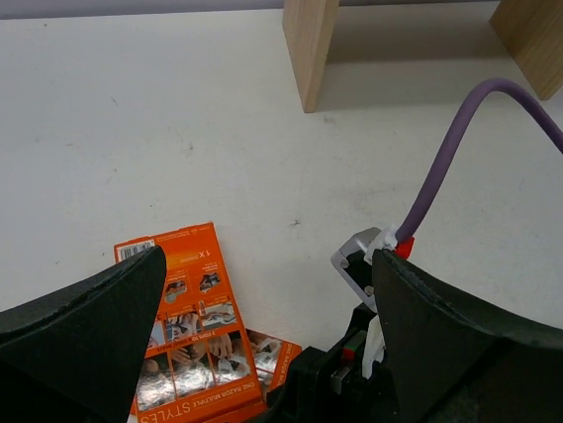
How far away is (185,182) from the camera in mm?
474

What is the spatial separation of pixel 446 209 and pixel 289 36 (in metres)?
0.345

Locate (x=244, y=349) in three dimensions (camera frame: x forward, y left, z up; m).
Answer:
(0.340, 0.032, -0.120)

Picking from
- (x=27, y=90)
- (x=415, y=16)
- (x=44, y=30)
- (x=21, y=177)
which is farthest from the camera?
(x=415, y=16)

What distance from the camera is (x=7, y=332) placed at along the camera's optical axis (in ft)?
0.225

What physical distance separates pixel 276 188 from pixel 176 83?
22.2cm

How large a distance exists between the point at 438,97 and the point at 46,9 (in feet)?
2.006

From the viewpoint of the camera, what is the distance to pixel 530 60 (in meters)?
0.614

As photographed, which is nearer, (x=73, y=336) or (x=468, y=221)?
(x=73, y=336)

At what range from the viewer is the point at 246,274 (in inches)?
16.69

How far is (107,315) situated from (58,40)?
2.044 feet

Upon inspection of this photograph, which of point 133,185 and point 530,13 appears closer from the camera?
point 133,185

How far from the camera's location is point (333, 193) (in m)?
0.484

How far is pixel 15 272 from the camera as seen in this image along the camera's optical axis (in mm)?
403

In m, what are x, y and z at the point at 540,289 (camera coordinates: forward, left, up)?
(0.444, -0.300, -0.090)

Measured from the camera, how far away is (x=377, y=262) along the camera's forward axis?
14.3 centimetres

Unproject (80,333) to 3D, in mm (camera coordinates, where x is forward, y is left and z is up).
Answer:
(86, 45, -27)

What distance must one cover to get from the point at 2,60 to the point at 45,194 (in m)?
0.247

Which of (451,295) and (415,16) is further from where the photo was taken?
(415,16)

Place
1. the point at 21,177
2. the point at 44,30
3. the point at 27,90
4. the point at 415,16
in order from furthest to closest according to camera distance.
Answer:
the point at 415,16 → the point at 44,30 → the point at 27,90 → the point at 21,177

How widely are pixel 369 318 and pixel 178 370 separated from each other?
17.0 centimetres

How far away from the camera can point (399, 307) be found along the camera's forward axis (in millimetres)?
117

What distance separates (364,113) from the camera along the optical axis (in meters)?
0.555
